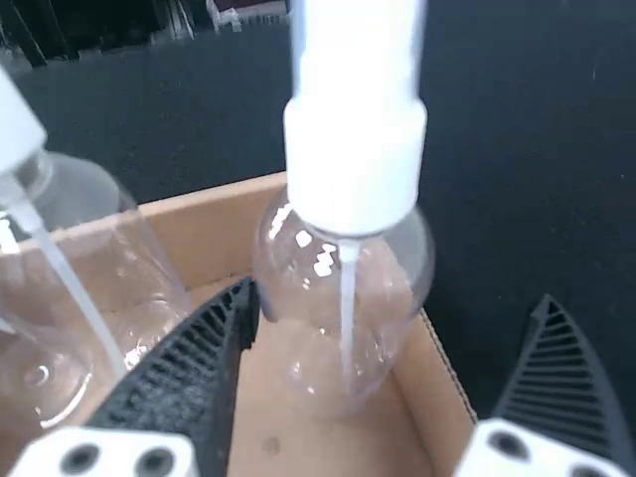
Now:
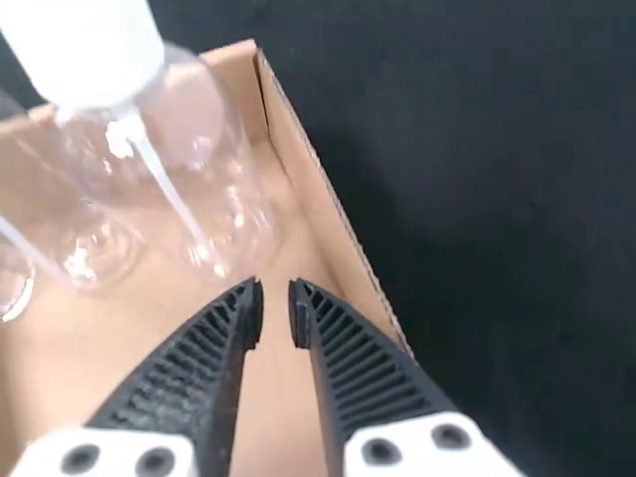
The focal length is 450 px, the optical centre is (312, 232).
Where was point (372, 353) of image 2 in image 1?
on the gripper
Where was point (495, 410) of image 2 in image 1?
out of view
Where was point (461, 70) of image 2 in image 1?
[524, 201]
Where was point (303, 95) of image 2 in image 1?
hidden
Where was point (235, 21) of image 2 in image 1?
hidden
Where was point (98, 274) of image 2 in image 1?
hidden
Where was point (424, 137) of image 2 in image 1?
[492, 263]
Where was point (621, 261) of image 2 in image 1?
out of view
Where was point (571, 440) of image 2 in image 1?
out of view
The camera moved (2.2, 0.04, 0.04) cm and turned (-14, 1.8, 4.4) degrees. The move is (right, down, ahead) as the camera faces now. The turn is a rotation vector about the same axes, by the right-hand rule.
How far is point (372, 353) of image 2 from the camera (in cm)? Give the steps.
In image 1: it moves with the camera, so can't triangulate
Depth ≈ 10.2 cm
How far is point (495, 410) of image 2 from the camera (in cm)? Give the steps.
In image 1: out of view, so can't triangulate
Depth ≈ 15.8 cm
